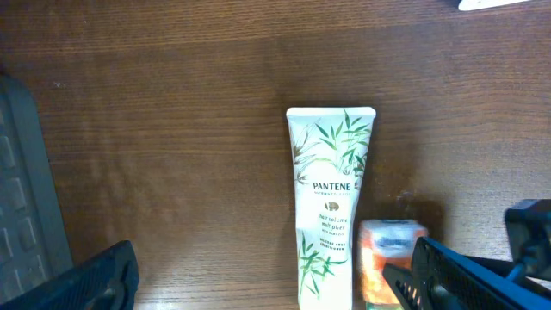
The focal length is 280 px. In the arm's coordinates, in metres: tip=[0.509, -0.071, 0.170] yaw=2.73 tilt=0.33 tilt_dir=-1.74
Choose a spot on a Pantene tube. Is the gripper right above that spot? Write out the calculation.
Pantene tube: pixel (330, 130)
Going straight down, the gripper lands at: (290, 165)
Gap right in the picture ~ 0.034 m
Gap up in the picture ~ 0.035 m
Picture right, in the arm's axes = (cos(yaw), sin(yaw)) = (cos(2.73), sin(2.73)) = (-0.916, 0.400)
Picture up, in the arm's axes = (-sin(yaw), cos(yaw)) = (-0.400, -0.916)
Move = gap right * picture right + gap up * picture up = 0.034 * (-0.916, 0.400) + 0.035 * (-0.400, -0.916) = (-0.045, -0.018) m
Goal = tip + move = (0.509, -0.071) + (-0.045, -0.018) = (0.464, -0.089) m
Length of the move = sqrt((-0.045)**2 + (-0.018)**2) = 0.048 m
Lined up (within 0.02 m)? 0.048 >= 0.02, so no
